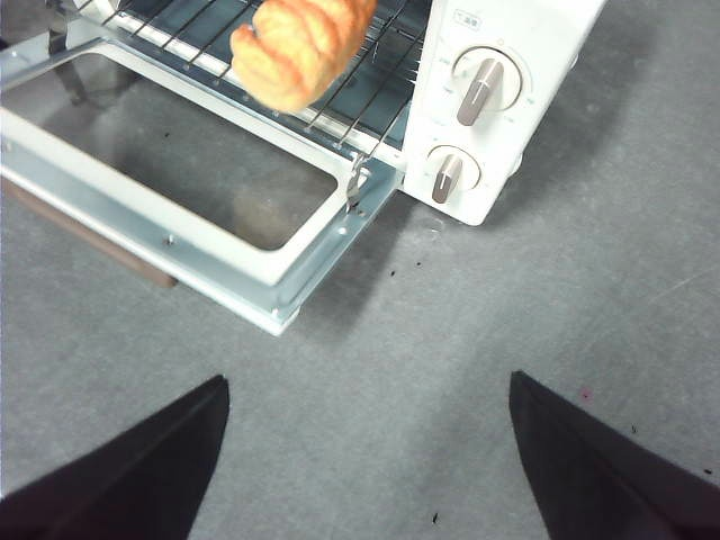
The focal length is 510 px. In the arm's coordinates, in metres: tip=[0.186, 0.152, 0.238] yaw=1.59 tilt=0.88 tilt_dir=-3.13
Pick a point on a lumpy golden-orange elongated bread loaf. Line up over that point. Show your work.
Lumpy golden-orange elongated bread loaf: at (298, 44)
Where the gripper would land: (361, 491)
Offset right in the picture ≈ -0.044 m
Offset up in the picture ≈ 0.230 m
Picture right, in the arm's axes = (cos(yaw), sin(yaw)) = (cos(1.59), sin(1.59)) = (-0.019, 1.000)
Picture up, in the arm's axes = (-sin(yaw), cos(yaw)) = (-1.000, -0.019)
Move = offset right · picture right + offset up · picture up = -0.044 · (-0.019, 1.000) + 0.230 · (-1.000, -0.019) = (-0.229, -0.048) m
Target = tip + move = (0.186, 0.152) + (-0.229, -0.048) = (-0.043, 0.104) m
Length of the move = √((-0.229)² + (-0.048)²) = 0.234 m
Lined up already (within 0.02 m)? 0.234 ≥ 0.02, so no
